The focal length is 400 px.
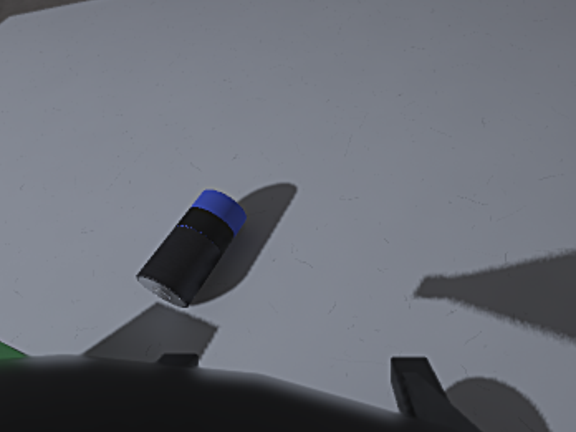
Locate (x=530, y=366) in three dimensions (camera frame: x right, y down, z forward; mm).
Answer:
(86, 53, 137)

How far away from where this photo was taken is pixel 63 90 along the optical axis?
36.8cm

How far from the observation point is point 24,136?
0.329m

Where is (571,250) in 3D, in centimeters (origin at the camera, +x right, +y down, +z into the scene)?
(11.9, 1.4, 15.7)

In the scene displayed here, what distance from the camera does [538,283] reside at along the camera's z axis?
15.2 centimetres

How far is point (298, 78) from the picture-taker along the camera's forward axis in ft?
0.950

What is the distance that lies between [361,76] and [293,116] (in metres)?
0.059

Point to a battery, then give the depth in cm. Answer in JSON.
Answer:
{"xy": [192, 249], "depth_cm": 18.0}

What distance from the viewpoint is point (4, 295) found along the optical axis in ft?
0.736

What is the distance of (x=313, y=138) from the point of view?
0.795 feet

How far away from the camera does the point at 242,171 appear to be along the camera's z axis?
23.9cm

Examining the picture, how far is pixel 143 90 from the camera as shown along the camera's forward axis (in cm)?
33.4
